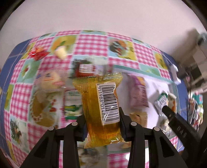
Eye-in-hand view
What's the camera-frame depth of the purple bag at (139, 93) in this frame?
183 mm
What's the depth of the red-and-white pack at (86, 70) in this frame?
204 mm
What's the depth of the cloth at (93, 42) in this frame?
274 mm
